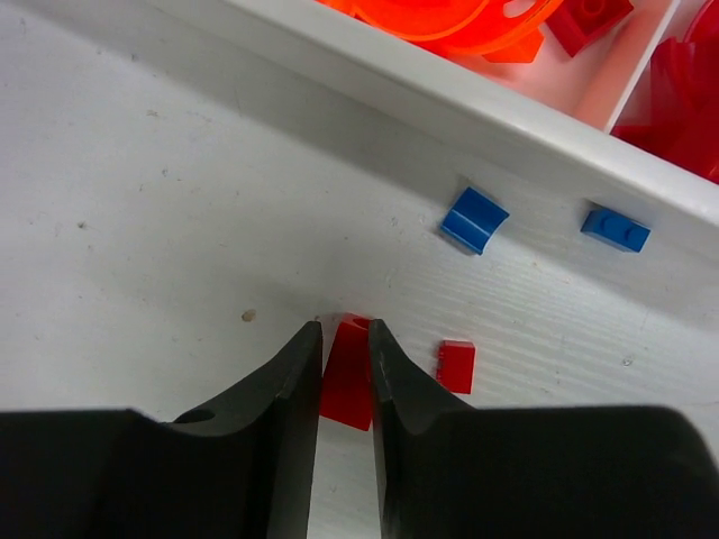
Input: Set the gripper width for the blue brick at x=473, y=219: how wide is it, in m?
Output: 0.015 metres
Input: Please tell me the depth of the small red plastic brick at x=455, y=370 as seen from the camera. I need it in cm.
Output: 14.8 centimetres
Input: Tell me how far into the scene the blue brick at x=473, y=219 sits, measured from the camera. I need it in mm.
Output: 142 millimetres
